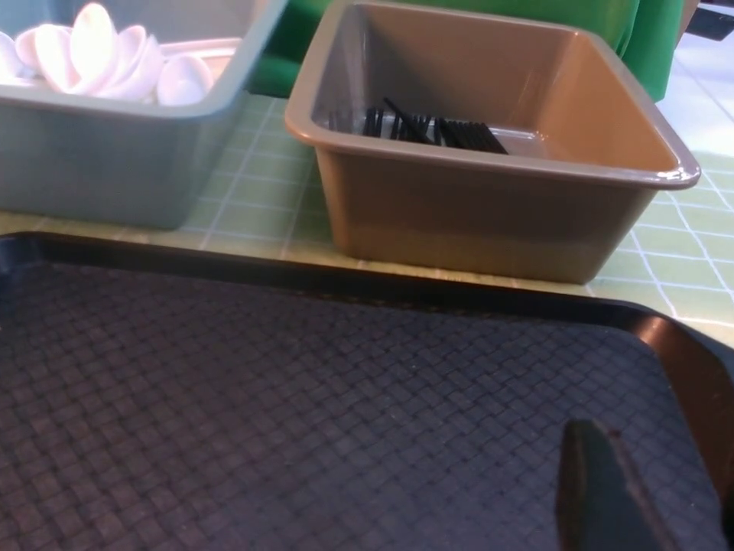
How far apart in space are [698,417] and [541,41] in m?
0.399

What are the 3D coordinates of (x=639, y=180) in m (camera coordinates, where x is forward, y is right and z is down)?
(0.369, 0.148, -0.052)

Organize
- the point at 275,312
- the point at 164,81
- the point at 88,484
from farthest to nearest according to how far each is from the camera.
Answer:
the point at 164,81
the point at 275,312
the point at 88,484

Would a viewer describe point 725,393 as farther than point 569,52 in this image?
No

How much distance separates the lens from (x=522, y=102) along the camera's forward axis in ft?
2.127

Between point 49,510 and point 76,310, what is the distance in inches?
5.05

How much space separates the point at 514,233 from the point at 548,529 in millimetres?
188

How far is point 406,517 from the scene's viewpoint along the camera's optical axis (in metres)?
0.285

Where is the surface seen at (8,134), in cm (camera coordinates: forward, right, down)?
(39.8, -19.4, -7.7)

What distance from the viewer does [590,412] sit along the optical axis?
1.137 ft

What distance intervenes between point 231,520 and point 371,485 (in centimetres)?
5.9

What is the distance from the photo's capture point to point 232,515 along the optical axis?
0.281 m

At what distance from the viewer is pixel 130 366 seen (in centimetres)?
34.8

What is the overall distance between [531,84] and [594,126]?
0.384 ft

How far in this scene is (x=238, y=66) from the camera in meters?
0.453

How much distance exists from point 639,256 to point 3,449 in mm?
404

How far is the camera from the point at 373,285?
0.414 metres

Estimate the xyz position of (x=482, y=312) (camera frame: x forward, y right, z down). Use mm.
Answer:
(411, 69, 22)

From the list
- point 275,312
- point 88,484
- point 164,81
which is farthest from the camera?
point 164,81

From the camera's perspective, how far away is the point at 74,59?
50.2 cm

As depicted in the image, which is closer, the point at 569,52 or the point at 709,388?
the point at 709,388

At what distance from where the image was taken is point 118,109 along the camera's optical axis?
373 millimetres
